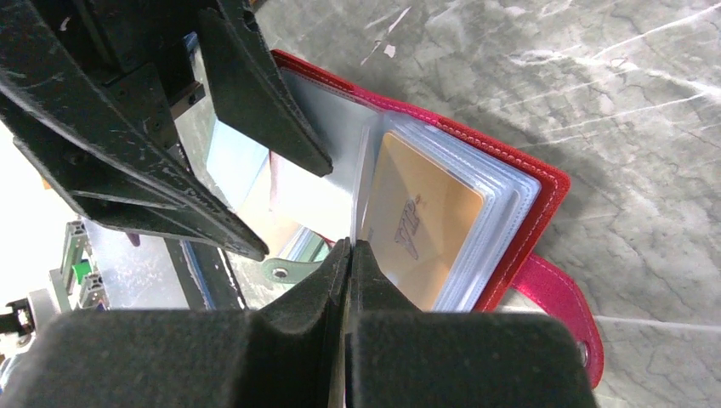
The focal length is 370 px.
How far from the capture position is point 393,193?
17.5 cm

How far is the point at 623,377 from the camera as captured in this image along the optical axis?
5.82 inches

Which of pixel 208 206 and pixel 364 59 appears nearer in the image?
pixel 208 206

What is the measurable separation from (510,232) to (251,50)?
0.14m

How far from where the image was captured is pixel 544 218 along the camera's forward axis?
14.5cm

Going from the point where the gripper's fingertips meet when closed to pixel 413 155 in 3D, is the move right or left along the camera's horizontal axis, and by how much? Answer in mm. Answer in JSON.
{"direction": "right", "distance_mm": 26}

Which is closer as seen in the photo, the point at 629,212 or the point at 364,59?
the point at 629,212

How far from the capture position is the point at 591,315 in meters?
0.15

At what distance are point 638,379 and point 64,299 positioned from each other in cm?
110.7

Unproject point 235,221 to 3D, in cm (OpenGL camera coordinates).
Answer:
(-5.4, -0.8, -15.2)

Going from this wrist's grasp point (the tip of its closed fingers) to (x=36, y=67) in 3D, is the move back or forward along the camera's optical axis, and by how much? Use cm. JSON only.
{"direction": "back", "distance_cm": 4.4}

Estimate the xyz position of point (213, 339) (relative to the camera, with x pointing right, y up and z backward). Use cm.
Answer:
(-1.3, -1.2, -3.2)

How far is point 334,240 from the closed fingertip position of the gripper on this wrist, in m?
0.07

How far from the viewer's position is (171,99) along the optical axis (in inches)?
7.52

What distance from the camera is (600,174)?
0.14 m

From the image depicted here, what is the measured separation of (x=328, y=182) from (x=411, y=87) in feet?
0.22

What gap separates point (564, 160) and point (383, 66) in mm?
105

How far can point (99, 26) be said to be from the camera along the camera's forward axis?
0.13 metres

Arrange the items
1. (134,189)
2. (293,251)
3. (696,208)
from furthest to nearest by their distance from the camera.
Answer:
(293,251) > (134,189) > (696,208)

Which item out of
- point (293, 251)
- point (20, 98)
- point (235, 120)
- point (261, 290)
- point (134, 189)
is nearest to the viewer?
point (20, 98)

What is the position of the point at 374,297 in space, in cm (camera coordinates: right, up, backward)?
(0.2, -2.2, -8.6)

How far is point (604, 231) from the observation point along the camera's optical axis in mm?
144

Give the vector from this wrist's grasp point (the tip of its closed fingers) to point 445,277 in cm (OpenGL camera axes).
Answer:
(4.1, -1.5, -1.7)

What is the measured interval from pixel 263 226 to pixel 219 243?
0.13m

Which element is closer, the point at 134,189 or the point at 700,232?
the point at 700,232

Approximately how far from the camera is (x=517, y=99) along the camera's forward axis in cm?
15.9

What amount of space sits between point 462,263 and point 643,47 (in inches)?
4.07
